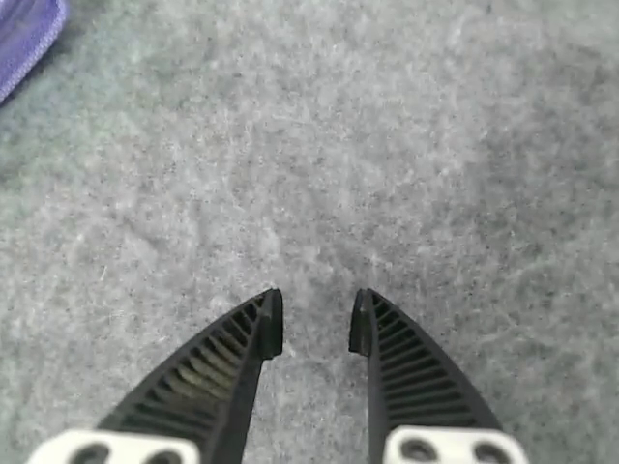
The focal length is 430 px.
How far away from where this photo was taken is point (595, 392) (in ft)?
0.421

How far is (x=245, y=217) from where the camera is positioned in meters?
0.143

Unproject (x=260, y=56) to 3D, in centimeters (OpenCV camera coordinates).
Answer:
(-2.0, -6.1, 15.1)

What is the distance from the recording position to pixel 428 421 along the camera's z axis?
8.3cm

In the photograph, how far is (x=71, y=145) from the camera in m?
0.151

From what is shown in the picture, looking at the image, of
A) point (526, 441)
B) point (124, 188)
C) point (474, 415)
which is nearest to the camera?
point (474, 415)

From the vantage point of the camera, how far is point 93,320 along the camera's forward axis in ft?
0.466

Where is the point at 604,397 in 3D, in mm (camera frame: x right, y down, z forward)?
(84, 49, 128)

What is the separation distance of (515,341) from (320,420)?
6.4cm

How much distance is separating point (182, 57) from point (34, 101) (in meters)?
0.055

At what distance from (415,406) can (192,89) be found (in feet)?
0.403

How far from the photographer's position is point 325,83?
14.8 centimetres

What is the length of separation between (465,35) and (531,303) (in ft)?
0.295

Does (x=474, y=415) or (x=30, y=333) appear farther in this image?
(x=30, y=333)

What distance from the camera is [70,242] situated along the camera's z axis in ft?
0.481

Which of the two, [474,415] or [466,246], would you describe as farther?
[466,246]

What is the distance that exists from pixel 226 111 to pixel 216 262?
52 mm

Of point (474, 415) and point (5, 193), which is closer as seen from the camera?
point (474, 415)

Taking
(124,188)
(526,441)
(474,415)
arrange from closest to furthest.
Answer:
(474,415) → (526,441) → (124,188)

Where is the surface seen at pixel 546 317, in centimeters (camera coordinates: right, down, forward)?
(6.9, 2.6, 13.2)

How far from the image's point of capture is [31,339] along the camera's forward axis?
0.143 m

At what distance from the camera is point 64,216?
0.485 ft

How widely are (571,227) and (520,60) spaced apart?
5.7cm
